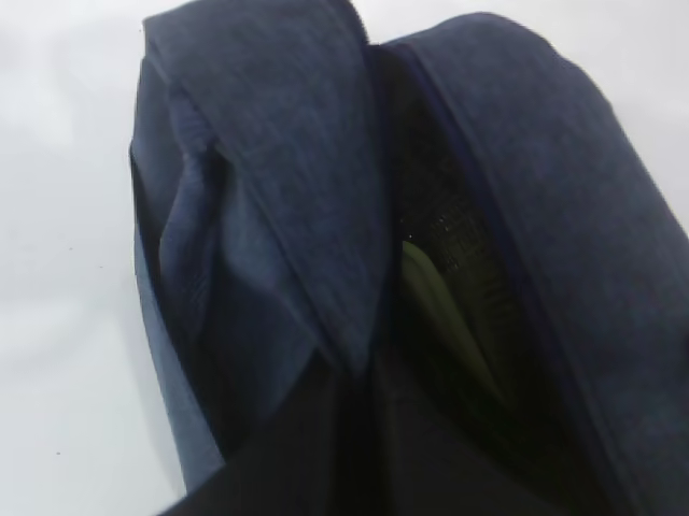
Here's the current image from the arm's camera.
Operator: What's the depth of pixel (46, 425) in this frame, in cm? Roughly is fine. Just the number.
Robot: 26
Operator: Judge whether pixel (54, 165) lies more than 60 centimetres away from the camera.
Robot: No
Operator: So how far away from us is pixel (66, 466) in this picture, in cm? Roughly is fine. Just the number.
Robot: 25
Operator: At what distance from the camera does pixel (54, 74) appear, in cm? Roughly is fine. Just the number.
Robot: 33
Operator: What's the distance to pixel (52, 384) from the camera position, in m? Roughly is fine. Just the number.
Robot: 0.26
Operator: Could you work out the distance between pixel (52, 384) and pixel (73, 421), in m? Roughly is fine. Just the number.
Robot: 0.02
